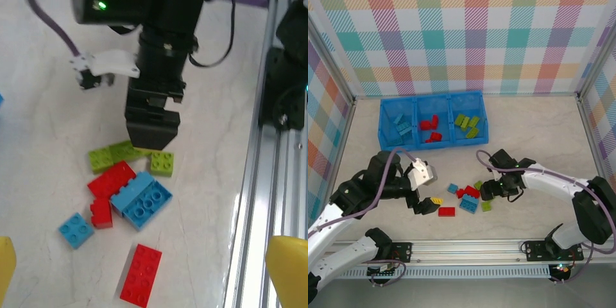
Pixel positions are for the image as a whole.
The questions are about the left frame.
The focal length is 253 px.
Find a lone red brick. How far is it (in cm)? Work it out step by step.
Pixel: (142, 272)
Edges: (128, 271), (154, 280)
Apparent span = sqrt((154 - 128)^2 + (280 - 271)^2) = 28 px
Real span: about 3.2 cm
Distance from the camera = focal length * real span / apparent span = 253 * 3.2 / 28 = 28.9 cm
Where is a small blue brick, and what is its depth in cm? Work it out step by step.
Pixel: (76, 230)
Edges: (66, 221), (86, 240)
Apparent span = sqrt((86 - 66)^2 + (240 - 221)^2) = 28 px
Real span: about 3.5 cm
Distance from the camera = focal length * real span / apparent span = 253 * 3.5 / 28 = 31.6 cm
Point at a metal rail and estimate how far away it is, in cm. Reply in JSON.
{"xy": [270, 193], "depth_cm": 36.2}
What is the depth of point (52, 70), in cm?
48.3
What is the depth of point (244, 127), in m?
0.418
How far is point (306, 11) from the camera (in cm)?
33.6
